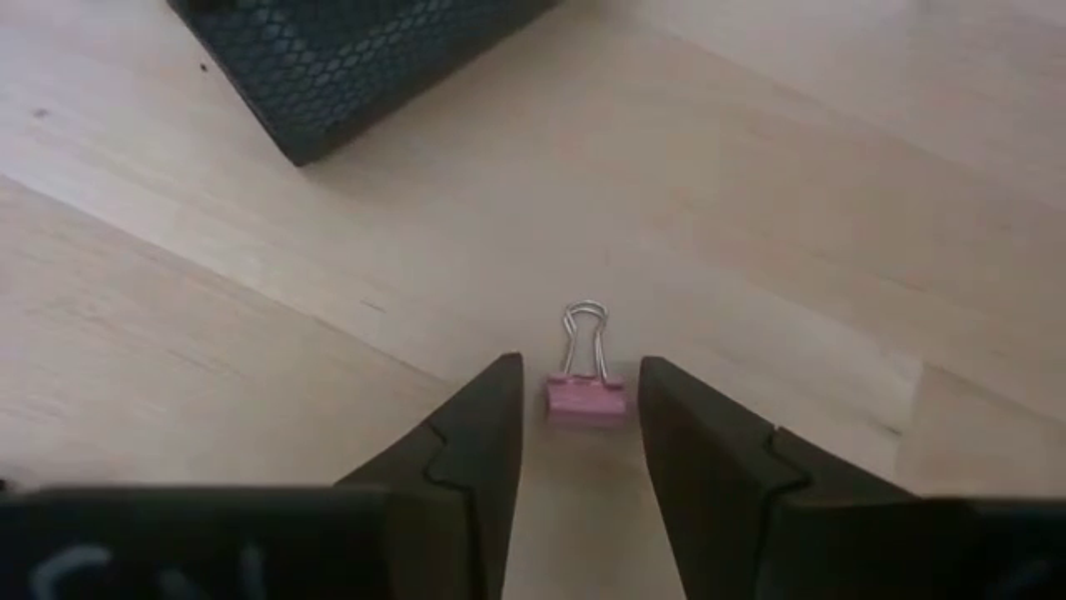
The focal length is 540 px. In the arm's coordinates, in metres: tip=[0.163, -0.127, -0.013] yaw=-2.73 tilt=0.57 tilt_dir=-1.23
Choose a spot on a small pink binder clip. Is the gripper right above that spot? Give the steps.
Small pink binder clip: at (587, 397)
Spot straight below the gripper: (583, 389)
Gap right in the image ≈ 0.001 m
Gap up in the image ≈ -0.001 m
Image right, in the arm's axes = (cos(yaw), sin(yaw)) = (cos(-2.73), sin(-2.73)) = (-0.916, -0.400)
Image up, in the arm's axes = (-sin(yaw), cos(yaw)) = (0.400, -0.916)
Move = gap right × image right + gap up × image up = 0.001 × (-0.916, -0.400) + (-0.001) × (0.400, -0.916) = (-0.001, 0.001) m
Goal = tip + move = (0.163, -0.127) + (-0.001, 0.001) = (0.162, -0.126) m
Distance to move = √((-0.001)² + 0.001²) = 0.001 m
Lined up (within 0.02 m)? 0.001 < 0.02, so yes
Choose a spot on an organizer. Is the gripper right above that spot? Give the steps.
Organizer: at (348, 60)
Spot straight below the gripper: (583, 389)
Gap right in the image ≈ -0.047 m
Gap up in the image ≈ 0.062 m
Image right, in the arm's axes = (cos(yaw), sin(yaw)) = (cos(-2.73), sin(-2.73)) = (-0.916, -0.400)
Image up, in the arm's axes = (-sin(yaw), cos(yaw)) = (0.400, -0.916)
Move = gap right × image right + gap up × image up = -0.047 × (-0.916, -0.400) + 0.062 × (0.400, -0.916) = (0.068, -0.038) m
Goal = tip + move = (0.163, -0.127) + (0.068, -0.038) = (0.231, -0.165) m
Distance to move = √(0.068² + (-0.038)²) = 0.078 m
Lined up (within 0.02 m)? 0.078 ≥ 0.02, so no
